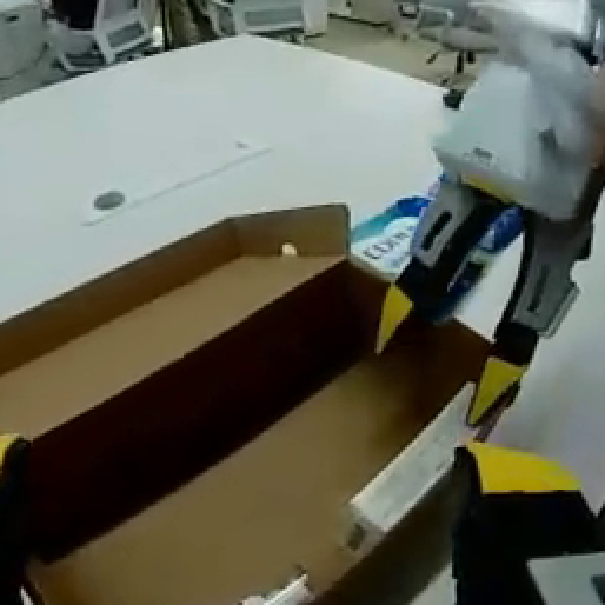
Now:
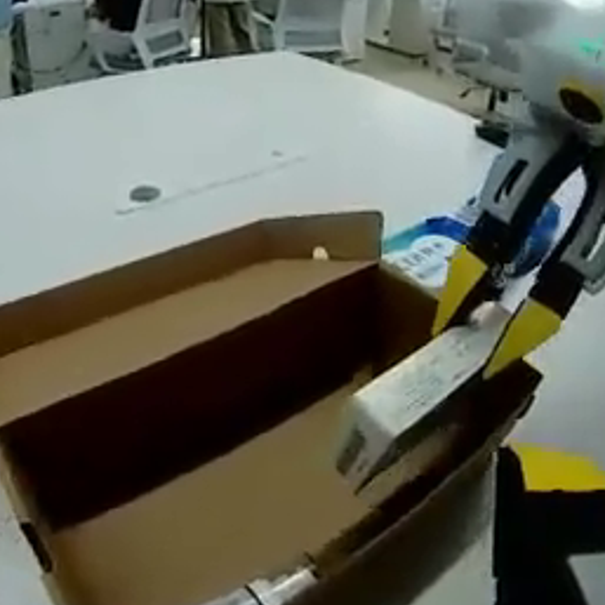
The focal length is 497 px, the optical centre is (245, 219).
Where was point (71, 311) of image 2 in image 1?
[43, 336]
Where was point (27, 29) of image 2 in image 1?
out of view
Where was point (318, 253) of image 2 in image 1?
[287, 249]
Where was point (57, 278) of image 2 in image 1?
[28, 300]
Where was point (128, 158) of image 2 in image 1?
[91, 165]
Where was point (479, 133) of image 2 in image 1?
[445, 103]
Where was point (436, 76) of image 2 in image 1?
[401, 43]
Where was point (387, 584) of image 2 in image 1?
[383, 588]
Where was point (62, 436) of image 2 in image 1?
[41, 472]
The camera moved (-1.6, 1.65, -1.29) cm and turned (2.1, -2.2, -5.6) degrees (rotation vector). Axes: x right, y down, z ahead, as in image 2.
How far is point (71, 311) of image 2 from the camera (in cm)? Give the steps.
Match in image 1: (43, 336)
Lens distortion: too large to triangulate
Estimated depth ~ 39.3 cm
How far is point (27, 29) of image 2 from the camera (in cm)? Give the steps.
Match in image 1: out of view, so can't triangulate
Estimated depth ~ 264.9 cm
